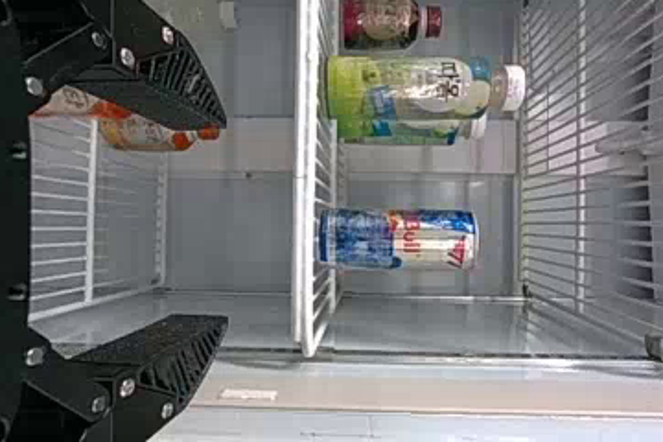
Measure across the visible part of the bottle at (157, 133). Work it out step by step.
Physical size ≈ 13.1 cm
Opposite edges: (104, 133), (218, 133)
Size in the image = 218 - 104 = 114 px
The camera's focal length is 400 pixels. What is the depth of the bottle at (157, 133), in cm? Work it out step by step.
Distance from the camera = focal length * physical size / size in the image = 400 * 13.1 / 114 = 46.0 cm
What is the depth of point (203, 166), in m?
0.626
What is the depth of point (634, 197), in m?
0.611
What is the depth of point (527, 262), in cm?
60.0
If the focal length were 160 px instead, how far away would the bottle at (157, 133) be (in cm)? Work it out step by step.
Distance from the camera = focal length * physical size / size in the image = 160 * 13.1 / 114 = 18.4 cm
